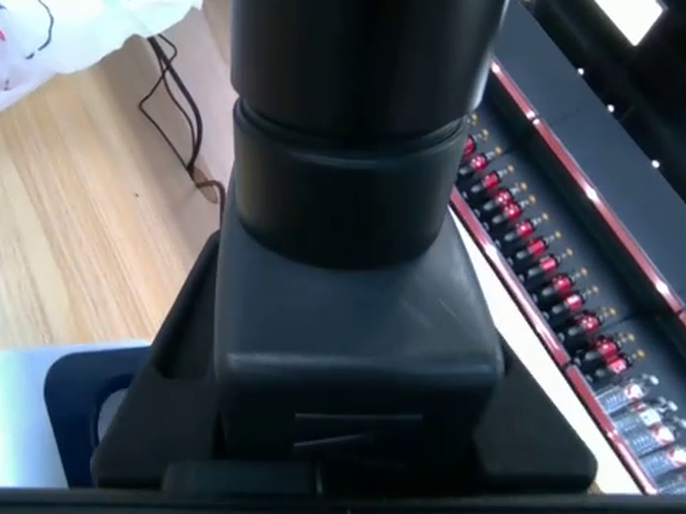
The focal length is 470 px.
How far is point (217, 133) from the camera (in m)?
0.521
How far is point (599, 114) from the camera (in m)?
1.749
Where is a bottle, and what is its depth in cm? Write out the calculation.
Pixel: (616, 397)
Endpoints: (600, 404), (658, 378)
Apparent size = √((658 − 600)² + (404 − 378)²) = 64 px
Actual size ≈ 20.6 cm
Distance from the camera = focal length × actual size / apparent size = 470 × 20.6 / 64 = 151.3 cm
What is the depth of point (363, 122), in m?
0.059
